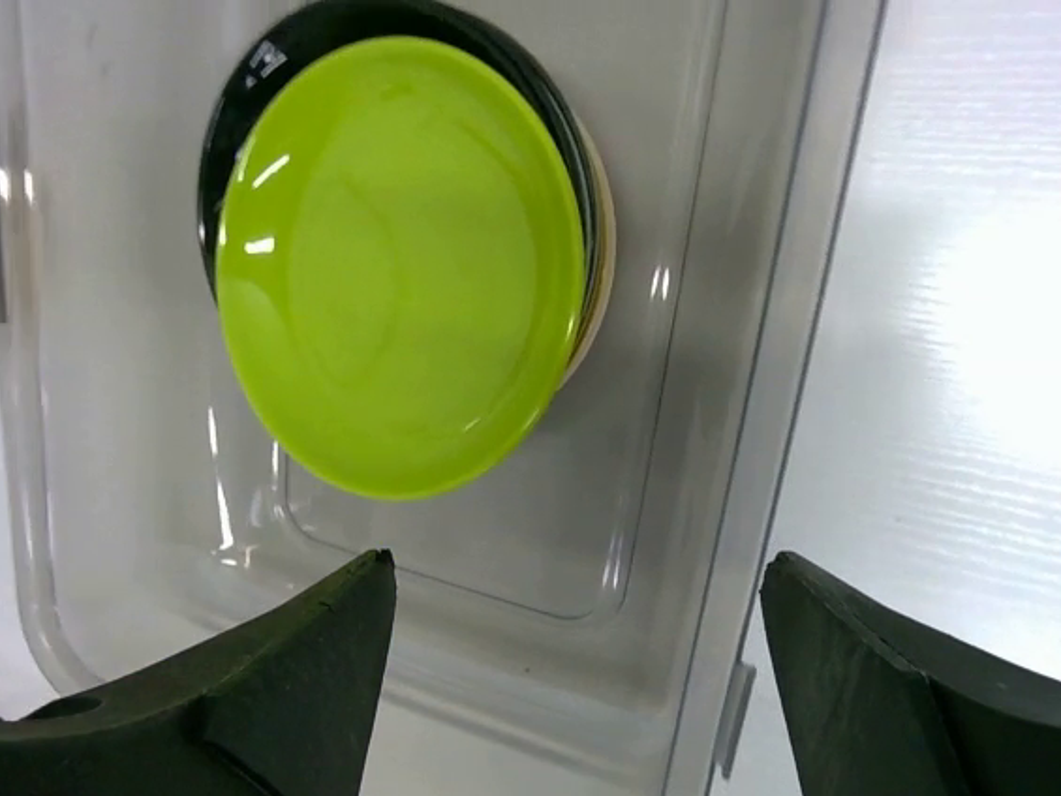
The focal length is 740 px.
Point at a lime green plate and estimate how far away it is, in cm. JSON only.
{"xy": [402, 265], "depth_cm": 25.2}
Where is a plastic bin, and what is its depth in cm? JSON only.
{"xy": [787, 338], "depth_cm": 27.4}
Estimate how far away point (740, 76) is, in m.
0.26
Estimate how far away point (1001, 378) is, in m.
0.25
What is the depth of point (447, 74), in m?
0.23
